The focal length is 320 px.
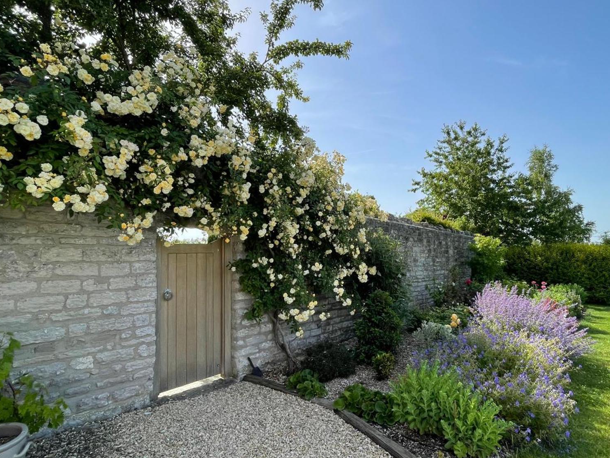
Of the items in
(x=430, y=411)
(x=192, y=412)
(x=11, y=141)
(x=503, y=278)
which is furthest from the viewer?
(x=503, y=278)

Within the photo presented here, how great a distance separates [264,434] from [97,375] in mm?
1663

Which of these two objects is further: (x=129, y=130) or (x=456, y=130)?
(x=456, y=130)

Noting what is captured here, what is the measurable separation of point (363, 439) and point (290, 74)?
6.12 metres

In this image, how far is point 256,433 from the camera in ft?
9.81

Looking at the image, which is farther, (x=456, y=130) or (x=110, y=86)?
(x=456, y=130)

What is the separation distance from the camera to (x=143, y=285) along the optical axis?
3.50 m

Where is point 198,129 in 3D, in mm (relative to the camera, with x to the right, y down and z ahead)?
(-1060, -1017, 3442)

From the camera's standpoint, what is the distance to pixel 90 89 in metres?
3.03

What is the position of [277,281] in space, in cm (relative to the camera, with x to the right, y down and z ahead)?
(-33, 70, 436)

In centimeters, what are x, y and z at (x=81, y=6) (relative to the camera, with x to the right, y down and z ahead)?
(-267, -269, 422)

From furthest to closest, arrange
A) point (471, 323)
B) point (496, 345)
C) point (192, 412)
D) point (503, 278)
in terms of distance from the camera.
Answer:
point (503, 278)
point (471, 323)
point (496, 345)
point (192, 412)

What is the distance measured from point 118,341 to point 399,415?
2.80 m

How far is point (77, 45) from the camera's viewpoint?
446 centimetres

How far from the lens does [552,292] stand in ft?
28.8

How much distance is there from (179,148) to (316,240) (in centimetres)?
220

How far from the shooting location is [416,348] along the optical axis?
5542 mm

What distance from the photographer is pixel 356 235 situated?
4.88 meters

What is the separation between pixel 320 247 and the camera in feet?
15.8

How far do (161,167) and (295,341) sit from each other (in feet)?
10.7

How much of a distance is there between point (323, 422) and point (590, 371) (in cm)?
457

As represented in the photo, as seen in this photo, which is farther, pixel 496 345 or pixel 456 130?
pixel 456 130

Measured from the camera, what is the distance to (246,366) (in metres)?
4.41
